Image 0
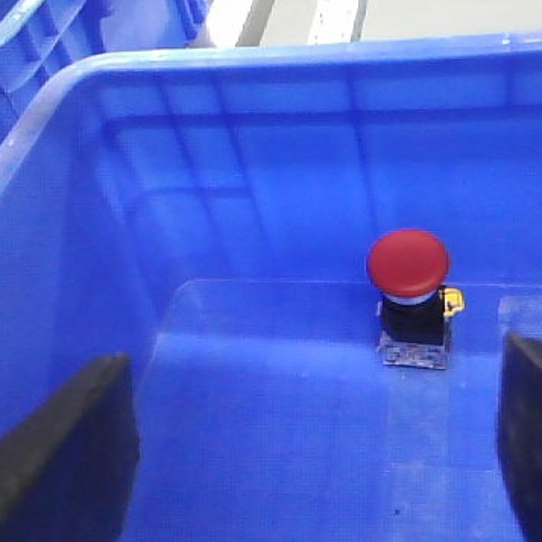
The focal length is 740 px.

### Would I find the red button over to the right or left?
right

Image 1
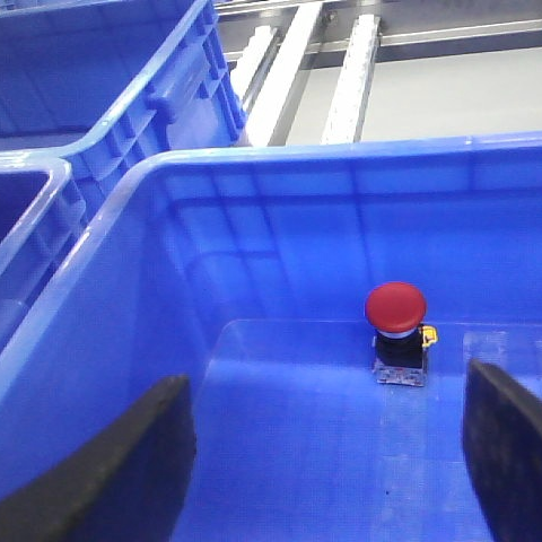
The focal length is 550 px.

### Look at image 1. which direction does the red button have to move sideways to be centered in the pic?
left

